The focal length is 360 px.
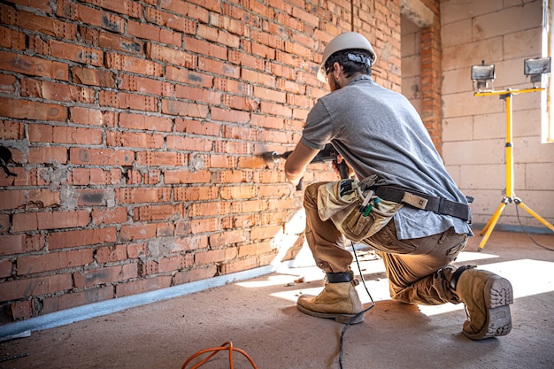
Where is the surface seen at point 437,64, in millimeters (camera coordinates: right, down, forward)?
(2265, -1697, 5086)

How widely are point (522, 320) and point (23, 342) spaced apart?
2.14 meters

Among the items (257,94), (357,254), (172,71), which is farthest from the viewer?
(357,254)

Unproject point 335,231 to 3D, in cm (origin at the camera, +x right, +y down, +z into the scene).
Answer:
(28, 22, 171)

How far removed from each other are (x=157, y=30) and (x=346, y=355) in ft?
6.00

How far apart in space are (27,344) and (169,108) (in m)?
1.27

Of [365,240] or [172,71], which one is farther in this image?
[172,71]

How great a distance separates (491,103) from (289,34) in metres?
3.30

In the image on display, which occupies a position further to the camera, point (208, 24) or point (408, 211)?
point (208, 24)

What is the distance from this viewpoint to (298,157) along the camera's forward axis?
174 cm

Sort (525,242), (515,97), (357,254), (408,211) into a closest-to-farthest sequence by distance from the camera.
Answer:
(408,211) < (357,254) < (525,242) < (515,97)

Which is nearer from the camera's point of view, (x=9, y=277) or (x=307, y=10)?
(x=9, y=277)

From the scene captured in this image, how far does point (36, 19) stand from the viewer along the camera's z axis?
5.14 feet

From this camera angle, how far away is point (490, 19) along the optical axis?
4633 mm

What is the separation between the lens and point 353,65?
5.72 feet

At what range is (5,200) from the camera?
1.51 metres

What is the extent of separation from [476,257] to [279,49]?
229 centimetres

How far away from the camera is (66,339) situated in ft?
4.86

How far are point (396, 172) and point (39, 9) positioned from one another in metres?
1.68

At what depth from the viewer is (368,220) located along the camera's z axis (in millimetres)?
1456

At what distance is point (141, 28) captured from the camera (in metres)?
1.89

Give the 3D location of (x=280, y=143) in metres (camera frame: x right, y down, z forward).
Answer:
(0.03, -0.30, 2.64)

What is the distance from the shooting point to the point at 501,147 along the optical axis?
456 centimetres
